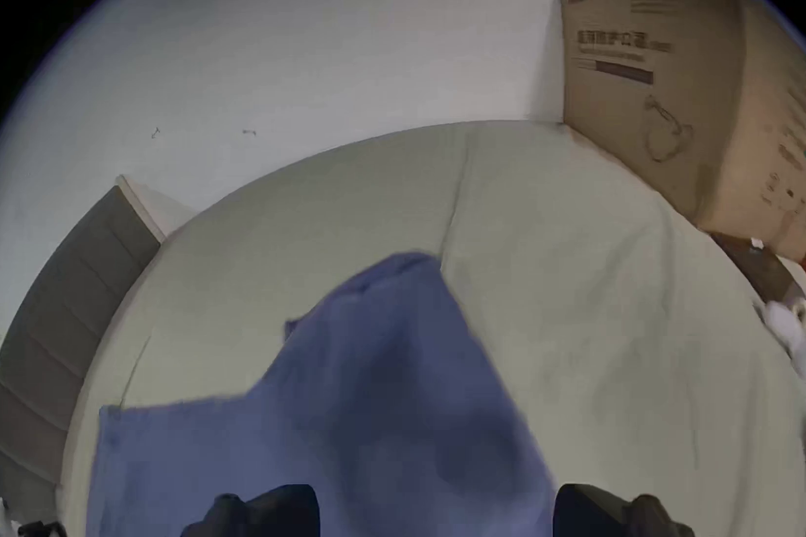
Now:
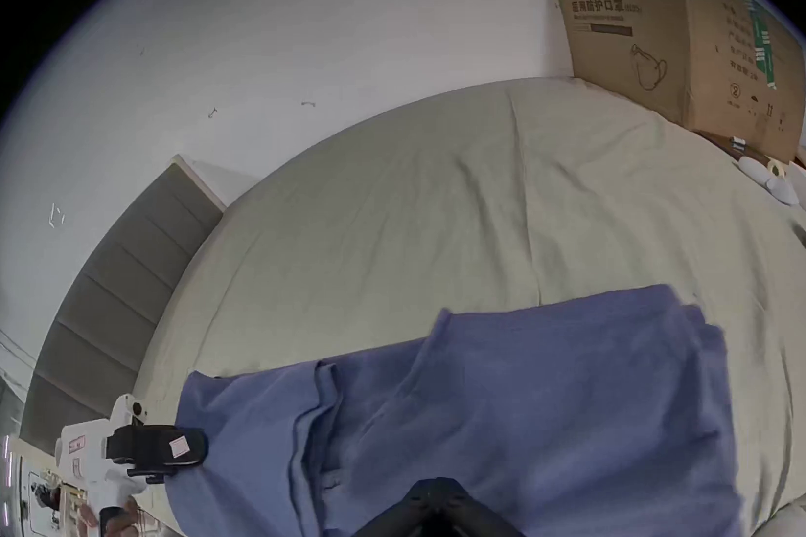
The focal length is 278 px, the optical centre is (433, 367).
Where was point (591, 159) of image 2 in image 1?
[553, 354]
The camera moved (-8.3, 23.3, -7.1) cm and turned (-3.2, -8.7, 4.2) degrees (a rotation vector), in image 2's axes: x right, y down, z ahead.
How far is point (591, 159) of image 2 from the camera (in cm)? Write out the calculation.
Match in image 1: (553, 354)
Lens distortion: too large to triangulate
Estimated depth ≈ 24.7 cm
